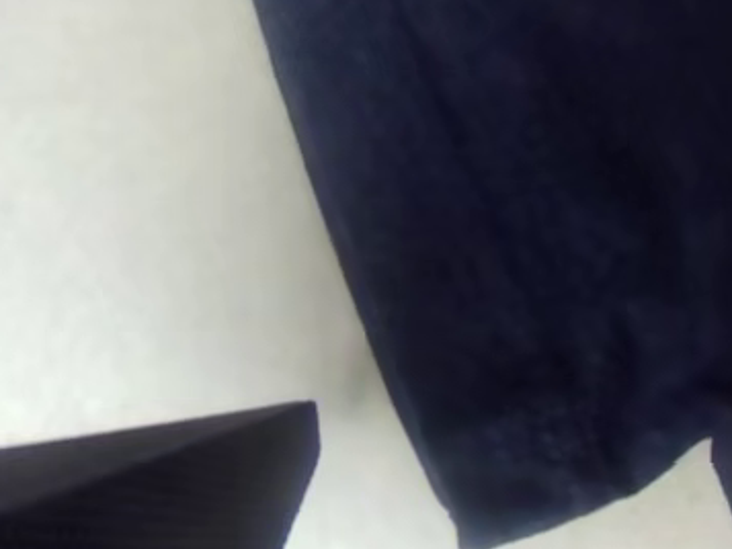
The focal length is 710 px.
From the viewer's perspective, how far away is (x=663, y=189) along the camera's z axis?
113 mm

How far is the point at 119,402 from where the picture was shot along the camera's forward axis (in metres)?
0.139

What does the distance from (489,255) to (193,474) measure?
0.062 m

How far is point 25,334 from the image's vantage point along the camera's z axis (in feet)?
0.479

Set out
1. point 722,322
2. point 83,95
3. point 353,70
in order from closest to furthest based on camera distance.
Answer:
point 722,322 → point 353,70 → point 83,95

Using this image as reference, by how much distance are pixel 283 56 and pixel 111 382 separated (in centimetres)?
7.5

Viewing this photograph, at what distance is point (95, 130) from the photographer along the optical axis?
0.149 m

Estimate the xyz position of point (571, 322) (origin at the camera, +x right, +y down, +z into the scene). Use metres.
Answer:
(0.033, 0.008, 0.112)

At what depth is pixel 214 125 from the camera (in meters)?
0.143

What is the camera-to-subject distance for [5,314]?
148mm

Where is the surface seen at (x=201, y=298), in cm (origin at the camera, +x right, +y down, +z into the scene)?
(-3.3, 0.5, 13.8)

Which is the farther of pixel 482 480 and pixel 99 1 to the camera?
pixel 99 1

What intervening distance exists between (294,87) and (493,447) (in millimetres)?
78

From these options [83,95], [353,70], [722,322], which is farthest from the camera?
[83,95]

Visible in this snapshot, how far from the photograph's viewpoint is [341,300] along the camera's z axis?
0.433 ft

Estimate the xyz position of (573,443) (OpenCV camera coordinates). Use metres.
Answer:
(0.033, 0.028, 0.109)

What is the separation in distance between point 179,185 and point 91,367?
0.139ft

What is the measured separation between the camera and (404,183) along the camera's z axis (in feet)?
0.403

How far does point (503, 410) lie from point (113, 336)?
0.081m

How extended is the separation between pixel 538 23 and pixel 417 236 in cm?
4.5

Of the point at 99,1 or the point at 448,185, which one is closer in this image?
the point at 448,185

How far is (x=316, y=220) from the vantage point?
13.5cm

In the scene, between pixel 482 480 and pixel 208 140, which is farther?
pixel 208 140
